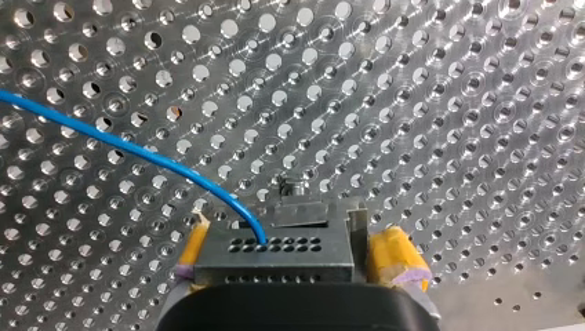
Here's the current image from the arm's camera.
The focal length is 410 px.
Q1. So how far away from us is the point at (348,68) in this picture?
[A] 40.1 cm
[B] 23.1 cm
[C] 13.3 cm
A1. B

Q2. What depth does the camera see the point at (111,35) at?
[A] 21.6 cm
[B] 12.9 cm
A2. A

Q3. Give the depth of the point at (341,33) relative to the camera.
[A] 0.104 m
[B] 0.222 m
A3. B

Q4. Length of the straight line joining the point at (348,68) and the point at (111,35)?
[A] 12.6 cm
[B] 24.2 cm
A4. A

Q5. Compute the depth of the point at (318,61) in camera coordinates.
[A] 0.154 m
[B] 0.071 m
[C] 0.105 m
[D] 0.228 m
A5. D

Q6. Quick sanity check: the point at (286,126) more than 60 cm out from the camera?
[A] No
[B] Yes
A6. A

